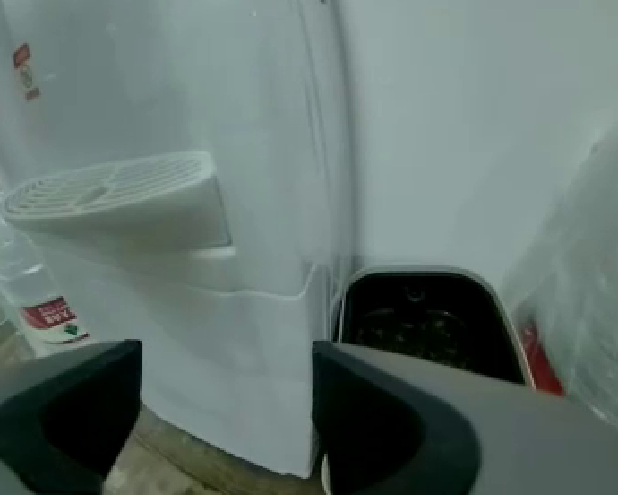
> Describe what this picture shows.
Open gripper jaws face a pale appliance with a slotted drip tray, with a clear labelled bottle on the left and an open bin with a dark interior on the right.
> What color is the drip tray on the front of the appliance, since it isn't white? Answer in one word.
White.
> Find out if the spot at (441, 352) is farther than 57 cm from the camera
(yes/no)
No.
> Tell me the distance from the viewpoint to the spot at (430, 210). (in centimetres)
37.2
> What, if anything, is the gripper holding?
Nothing; its jaws are open.
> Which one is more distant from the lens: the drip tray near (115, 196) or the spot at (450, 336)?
spot at (450, 336)
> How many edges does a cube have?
A cube has twelve edges.
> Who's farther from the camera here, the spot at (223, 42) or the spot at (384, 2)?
spot at (384, 2)
